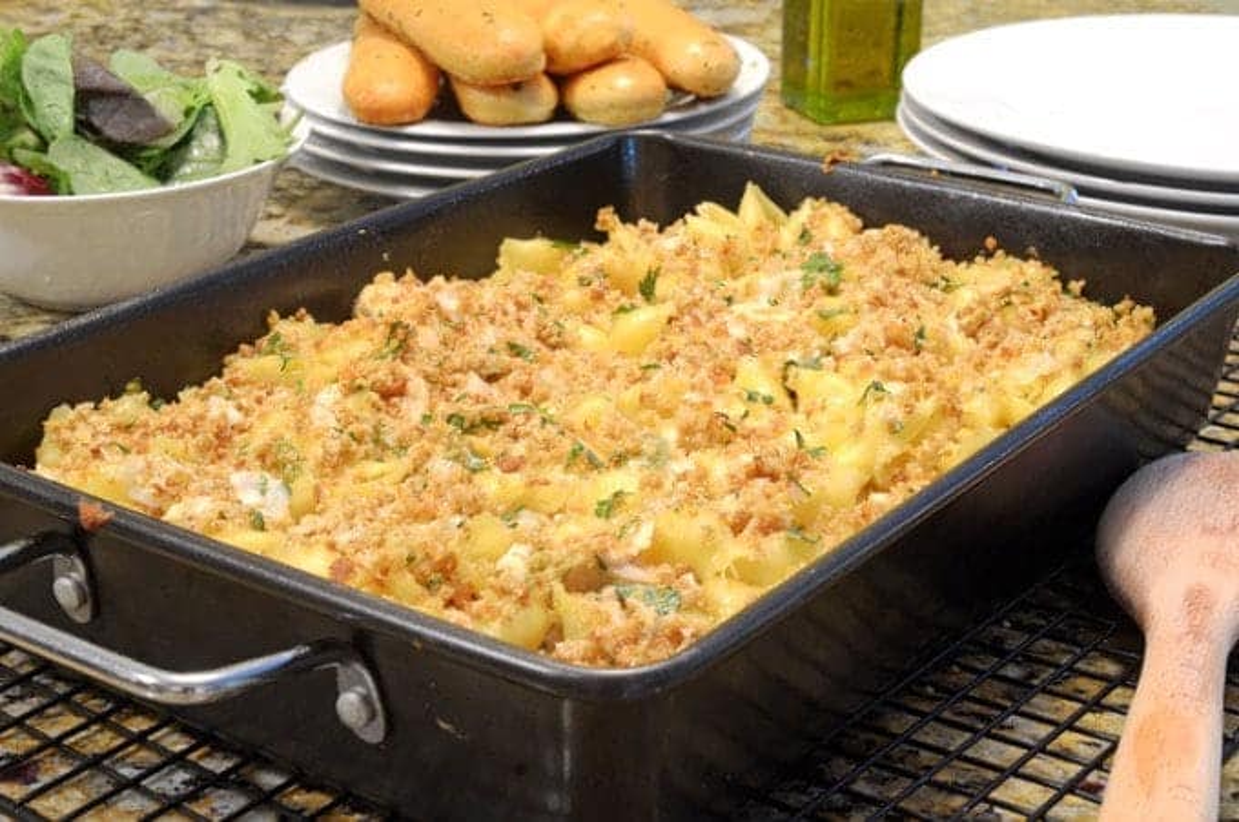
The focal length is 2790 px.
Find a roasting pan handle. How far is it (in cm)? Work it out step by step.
Position in the image: (975, 174)
Endpoints: (860, 161), (1075, 194)
Size in the image = √((1075 − 860)² + (194 − 161)²) = 218 px
Real size ≈ 9.8 cm
Distance from the camera = focal length × real size / size in the image = 2790 × 9.8 / 218 = 125.4 cm
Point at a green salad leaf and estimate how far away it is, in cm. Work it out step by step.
Position in the image: (245, 115)
Endpoints: (223, 61), (263, 161)
Size in the image = √((263 − 223)² + (161 − 61)²) = 108 px
Real size ≈ 5.1 cm
Distance from the camera = focal length × real size / size in the image = 2790 × 5.1 / 108 = 131.7 cm
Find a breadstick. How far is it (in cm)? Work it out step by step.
Position in the image: (387, 77)
Endpoints: (356, 24), (414, 121)
Size in the image = √((414 − 356)² + (121 − 24)²) = 113 px
Real size ≈ 5.6 cm
Distance from the camera = focal length × real size / size in the image = 2790 × 5.6 / 113 = 138.3 cm
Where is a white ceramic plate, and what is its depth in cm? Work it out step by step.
Position in the image: (332, 106)
Endpoints: (288, 99), (758, 95)
Size in the image = √((758 − 288)² + (99 − 95)²) = 470 px
Real size ≈ 24.4 cm
Distance from the camera = focal length × real size / size in the image = 2790 × 24.4 / 470 = 144.8 cm
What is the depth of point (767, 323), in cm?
117.7
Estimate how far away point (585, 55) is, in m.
1.38
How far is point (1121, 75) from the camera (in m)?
1.41
